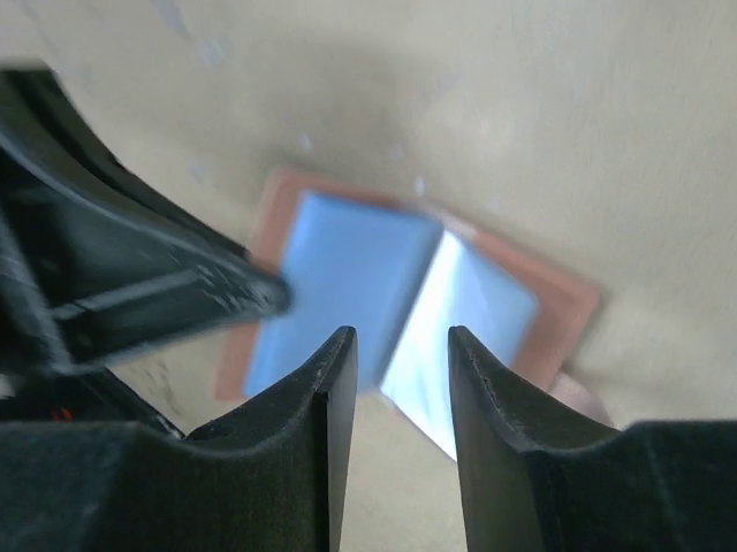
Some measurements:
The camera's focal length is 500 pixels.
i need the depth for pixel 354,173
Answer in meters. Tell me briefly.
The camera is separated from pixel 354,173 by 0.261m.
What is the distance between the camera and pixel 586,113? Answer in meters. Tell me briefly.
The z-distance from the camera to pixel 586,113 is 0.201m.
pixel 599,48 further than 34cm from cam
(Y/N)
N
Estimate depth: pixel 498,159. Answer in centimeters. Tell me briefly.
Pixel 498,159 has a depth from the camera of 22.2cm.
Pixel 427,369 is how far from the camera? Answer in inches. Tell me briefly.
From where the picture was taken, pixel 427,369 is about 9.4in away.
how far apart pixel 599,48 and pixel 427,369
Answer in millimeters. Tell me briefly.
Measured in 3D, the distance from pixel 599,48 to pixel 427,369 is 158mm.
